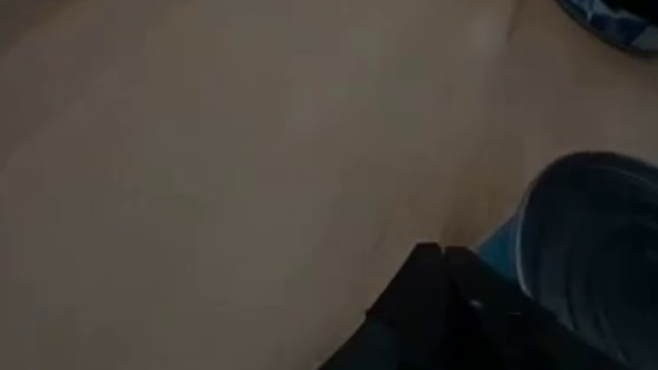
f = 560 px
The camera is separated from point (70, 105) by 129 millimeters.
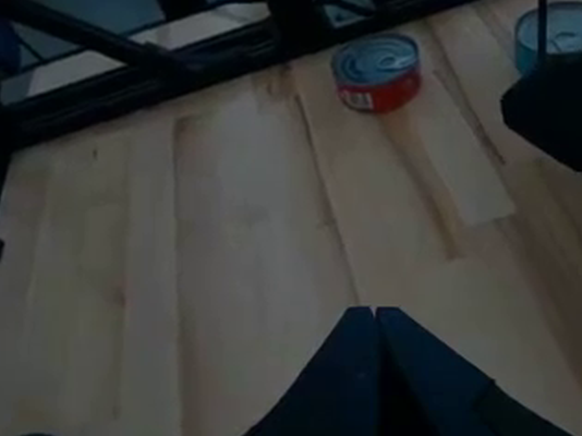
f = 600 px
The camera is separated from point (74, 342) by 486 millimeters.
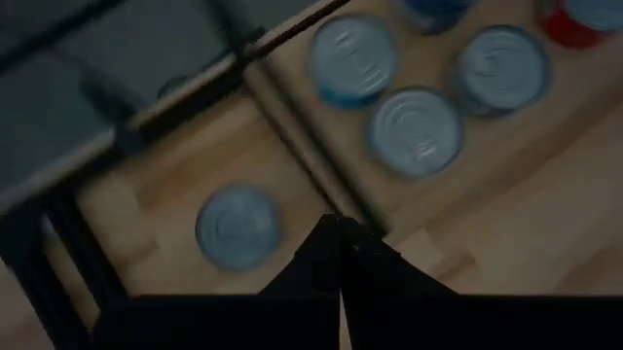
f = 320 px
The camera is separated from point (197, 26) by 1114 millimeters.
